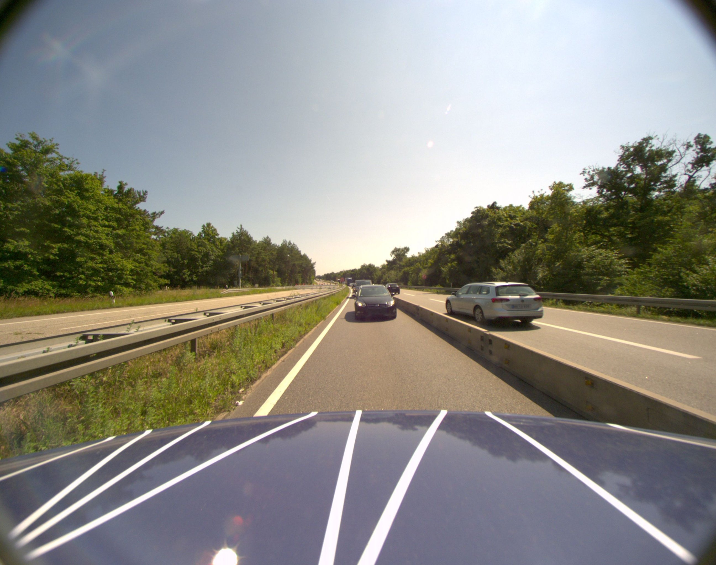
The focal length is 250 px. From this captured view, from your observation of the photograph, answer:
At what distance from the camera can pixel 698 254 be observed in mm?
11316

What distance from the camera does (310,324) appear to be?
8.86 m

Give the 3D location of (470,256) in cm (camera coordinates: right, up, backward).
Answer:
(1508, 394, -3422)

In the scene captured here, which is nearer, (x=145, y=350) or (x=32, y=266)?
(x=145, y=350)

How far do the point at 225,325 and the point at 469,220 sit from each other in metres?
35.1

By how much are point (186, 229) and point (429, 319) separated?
93.1 meters

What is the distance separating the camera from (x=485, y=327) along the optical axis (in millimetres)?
8717

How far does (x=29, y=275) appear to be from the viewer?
1623 cm

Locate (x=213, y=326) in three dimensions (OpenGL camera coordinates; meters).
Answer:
(-2.62, -0.74, -4.52)

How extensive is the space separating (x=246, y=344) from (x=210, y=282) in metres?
60.6

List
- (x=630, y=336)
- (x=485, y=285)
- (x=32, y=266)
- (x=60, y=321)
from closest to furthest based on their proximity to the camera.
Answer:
(x=630, y=336) < (x=60, y=321) < (x=32, y=266) < (x=485, y=285)

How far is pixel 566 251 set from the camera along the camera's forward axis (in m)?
19.0

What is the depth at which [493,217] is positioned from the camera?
28.8 meters

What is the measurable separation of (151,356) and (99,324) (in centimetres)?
900

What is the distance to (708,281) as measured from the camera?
8.76m

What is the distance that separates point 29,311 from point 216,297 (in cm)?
1384

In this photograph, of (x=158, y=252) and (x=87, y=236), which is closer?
(x=87, y=236)

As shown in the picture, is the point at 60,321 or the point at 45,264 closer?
the point at 60,321

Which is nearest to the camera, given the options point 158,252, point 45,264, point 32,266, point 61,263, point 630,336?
point 630,336

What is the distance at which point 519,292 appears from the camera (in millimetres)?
6848

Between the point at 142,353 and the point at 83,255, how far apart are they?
24.3 metres

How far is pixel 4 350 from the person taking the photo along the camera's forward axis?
537cm

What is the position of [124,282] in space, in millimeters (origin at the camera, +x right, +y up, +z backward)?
(-18527, 251, -19825)
